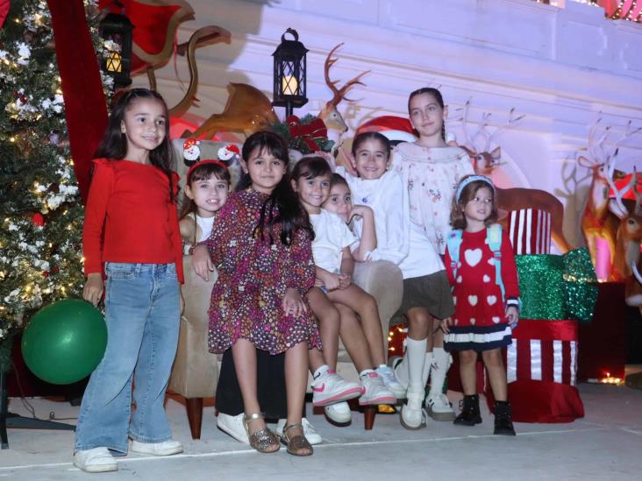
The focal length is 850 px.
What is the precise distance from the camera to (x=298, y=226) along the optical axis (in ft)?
10.9

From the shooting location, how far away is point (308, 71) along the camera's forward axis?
781 cm

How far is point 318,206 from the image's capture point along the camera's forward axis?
3775 millimetres

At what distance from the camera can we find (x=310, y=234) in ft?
11.0

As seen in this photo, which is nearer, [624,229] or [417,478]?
[417,478]

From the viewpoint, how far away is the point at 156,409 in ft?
10.2

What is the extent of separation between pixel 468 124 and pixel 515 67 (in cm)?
89

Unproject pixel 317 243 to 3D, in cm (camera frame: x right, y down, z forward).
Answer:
(-2, 1, 376)

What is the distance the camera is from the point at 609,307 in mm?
6086

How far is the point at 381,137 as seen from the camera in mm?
3977

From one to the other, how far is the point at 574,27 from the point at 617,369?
5360mm

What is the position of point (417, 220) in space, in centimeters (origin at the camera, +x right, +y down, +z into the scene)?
(48, -10, 418)

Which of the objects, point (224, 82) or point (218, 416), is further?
point (224, 82)

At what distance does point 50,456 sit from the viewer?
3.03m

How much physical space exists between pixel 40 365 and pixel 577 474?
186cm

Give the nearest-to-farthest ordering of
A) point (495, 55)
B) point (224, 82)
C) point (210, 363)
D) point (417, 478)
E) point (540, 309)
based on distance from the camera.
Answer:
point (417, 478)
point (210, 363)
point (540, 309)
point (224, 82)
point (495, 55)

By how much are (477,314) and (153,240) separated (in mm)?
1604

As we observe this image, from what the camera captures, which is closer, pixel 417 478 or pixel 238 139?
pixel 417 478

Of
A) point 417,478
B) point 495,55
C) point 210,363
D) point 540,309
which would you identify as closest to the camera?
point 417,478

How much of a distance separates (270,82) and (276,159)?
173 inches

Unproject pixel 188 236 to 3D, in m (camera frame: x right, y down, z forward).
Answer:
(-0.60, -0.02, 3.84)

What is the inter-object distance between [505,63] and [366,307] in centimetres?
635

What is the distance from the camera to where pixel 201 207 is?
391cm
